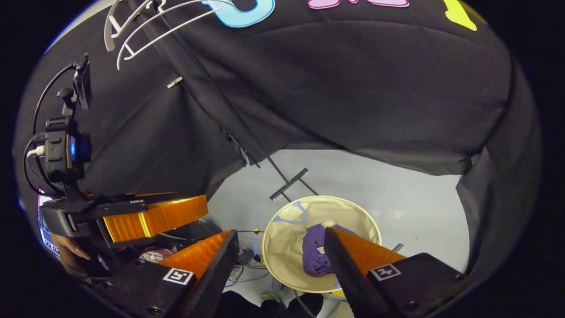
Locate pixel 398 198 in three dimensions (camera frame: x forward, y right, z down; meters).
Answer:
(0.614, 0.486, 0.190)

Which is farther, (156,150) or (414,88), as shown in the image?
(156,150)

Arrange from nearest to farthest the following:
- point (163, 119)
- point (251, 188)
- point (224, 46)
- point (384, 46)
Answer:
point (384, 46) → point (224, 46) → point (163, 119) → point (251, 188)

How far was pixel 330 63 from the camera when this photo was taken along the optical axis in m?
0.529

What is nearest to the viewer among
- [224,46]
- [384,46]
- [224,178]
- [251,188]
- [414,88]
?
[384,46]

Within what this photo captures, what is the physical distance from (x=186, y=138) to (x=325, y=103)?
2.622ft

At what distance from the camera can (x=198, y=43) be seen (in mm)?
605

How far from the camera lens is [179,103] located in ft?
2.780

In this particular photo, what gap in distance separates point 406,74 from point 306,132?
23.91 inches

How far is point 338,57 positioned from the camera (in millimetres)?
495

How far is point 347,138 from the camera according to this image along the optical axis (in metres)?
0.823

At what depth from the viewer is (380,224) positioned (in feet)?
1.908

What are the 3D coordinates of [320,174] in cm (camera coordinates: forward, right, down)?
(89.1, 19.4, 8.9)

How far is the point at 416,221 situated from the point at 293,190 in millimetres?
629

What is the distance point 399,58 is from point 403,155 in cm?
52.5

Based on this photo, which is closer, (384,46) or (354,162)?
(384,46)

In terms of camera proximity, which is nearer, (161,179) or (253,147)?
(161,179)

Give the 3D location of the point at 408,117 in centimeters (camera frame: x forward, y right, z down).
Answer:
(57.0, 51.3, -18.5)

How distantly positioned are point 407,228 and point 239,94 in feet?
3.438

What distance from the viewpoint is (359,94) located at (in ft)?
1.957

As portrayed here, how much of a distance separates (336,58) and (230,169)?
1.056 m

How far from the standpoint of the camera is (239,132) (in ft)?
3.509

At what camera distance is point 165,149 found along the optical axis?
83.3 centimetres
